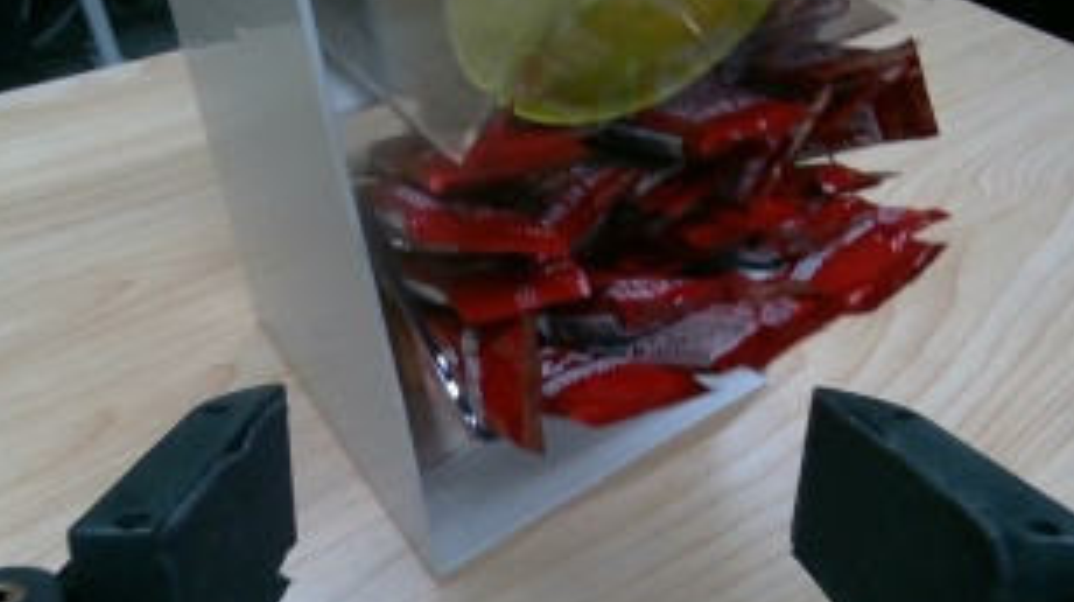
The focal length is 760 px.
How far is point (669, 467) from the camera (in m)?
0.24
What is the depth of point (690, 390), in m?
0.14
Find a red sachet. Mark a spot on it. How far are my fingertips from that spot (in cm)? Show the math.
Where the fingertips would meet: at (541, 436), depth ≈ 11.2 cm
Red sachet: at (599, 390), depth ≈ 13.8 cm
Ahead = object depth − fingertip depth = 13.8 − 11.2 = 2.6 cm
Right of the fingertips ≈ 1.3 cm
Down from the fingertips ≈ -0.7 cm
Straight-line distance = √(ahead² + right² + down²) = √(2.6² + 1.3² + (-0.7)²) = 3.0 cm
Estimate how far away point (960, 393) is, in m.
0.26
